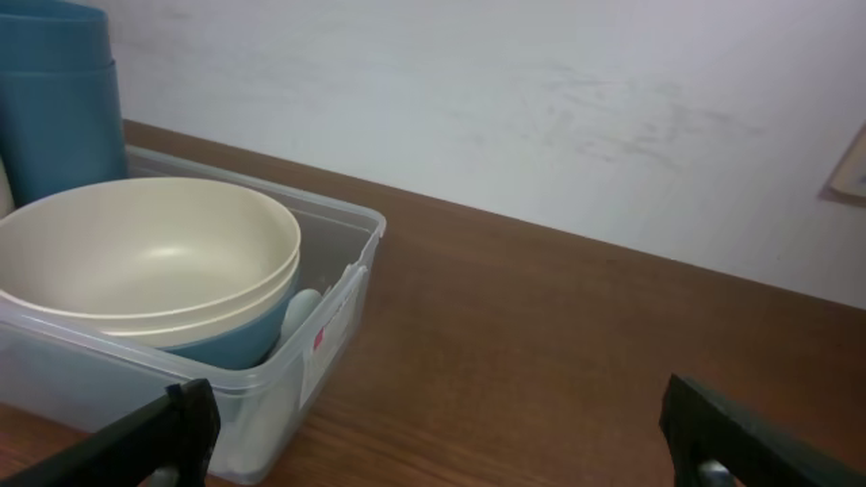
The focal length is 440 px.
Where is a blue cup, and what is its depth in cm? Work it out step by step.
Location: (61, 133)
Edges: (53, 73), (66, 188)
Span in the image = sqrt((66 - 53)**2 + (188 - 73)**2) = 116 px
Real span ~ 7.8 cm
Depth = focal length * real span / span in the image = 440 * 7.8 / 116 = 29.6 cm
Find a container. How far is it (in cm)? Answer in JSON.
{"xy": [83, 376], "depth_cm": 20.8}
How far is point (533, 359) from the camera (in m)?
0.37
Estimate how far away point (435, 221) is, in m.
0.58
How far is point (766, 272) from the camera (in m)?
0.59
